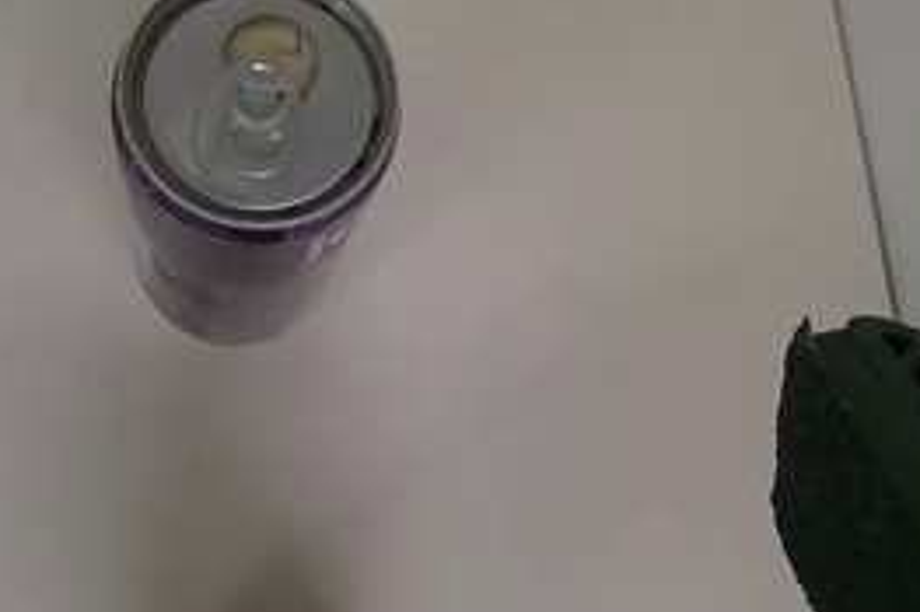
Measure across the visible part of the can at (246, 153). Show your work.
Actual size ≈ 5.3 cm
Edge pixels: (117, 153), (390, 153)
Size in pixels = 390 - 117 = 273 px
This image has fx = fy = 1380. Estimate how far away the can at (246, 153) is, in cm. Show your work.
Distance from the camera = focal length * actual size / size in pixels = 1380 * 5.3 / 273 = 26.8 cm
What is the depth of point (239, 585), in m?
0.395
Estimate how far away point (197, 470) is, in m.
0.399
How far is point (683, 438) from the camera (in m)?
0.423
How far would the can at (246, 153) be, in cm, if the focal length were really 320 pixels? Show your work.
Distance from the camera = focal length * actual size / size in pixels = 320 * 5.3 / 273 = 6.2 cm
